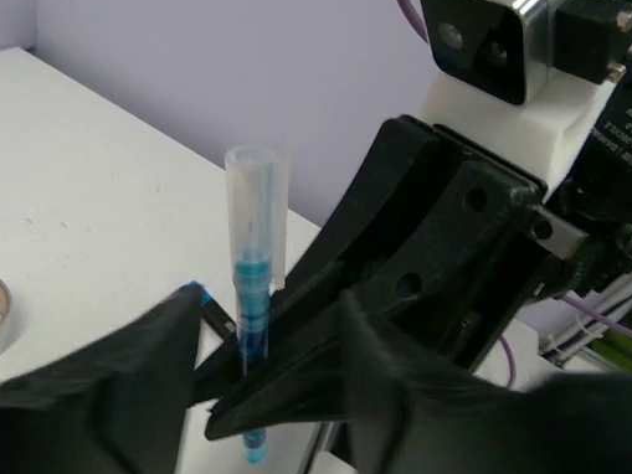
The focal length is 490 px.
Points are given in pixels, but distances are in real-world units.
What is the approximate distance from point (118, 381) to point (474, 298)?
12.5 cm

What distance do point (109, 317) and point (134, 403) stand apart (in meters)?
0.459

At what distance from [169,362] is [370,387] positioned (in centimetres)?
4.6

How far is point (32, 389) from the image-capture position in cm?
6.9

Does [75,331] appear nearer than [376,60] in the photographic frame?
Yes

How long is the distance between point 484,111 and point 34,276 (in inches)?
19.26

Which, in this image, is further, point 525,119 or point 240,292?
point 525,119

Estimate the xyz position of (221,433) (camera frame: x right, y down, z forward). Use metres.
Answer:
(-0.030, 0.064, 0.154)

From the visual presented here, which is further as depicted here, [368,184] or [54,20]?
[54,20]

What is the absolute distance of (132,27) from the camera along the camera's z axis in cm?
75.6

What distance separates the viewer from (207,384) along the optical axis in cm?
16.3

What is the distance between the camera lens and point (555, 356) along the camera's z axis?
0.786 meters

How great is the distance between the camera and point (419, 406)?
63 millimetres

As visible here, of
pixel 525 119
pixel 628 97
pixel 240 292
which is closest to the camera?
pixel 240 292

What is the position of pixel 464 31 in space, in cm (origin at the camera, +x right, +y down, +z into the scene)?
(4.7, -6.5, 15.6)

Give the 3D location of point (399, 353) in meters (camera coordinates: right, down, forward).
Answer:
(0.016, 0.022, 0.094)

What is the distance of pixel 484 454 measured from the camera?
0.155 feet

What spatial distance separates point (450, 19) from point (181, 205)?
22.34 inches

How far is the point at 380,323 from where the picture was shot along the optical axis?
0.114 metres

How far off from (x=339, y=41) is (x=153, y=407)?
2.144 ft

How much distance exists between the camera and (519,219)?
15.3 centimetres

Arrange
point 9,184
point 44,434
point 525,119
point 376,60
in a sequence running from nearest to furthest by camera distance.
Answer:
point 44,434 < point 525,119 < point 9,184 < point 376,60

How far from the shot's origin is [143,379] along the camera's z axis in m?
0.089
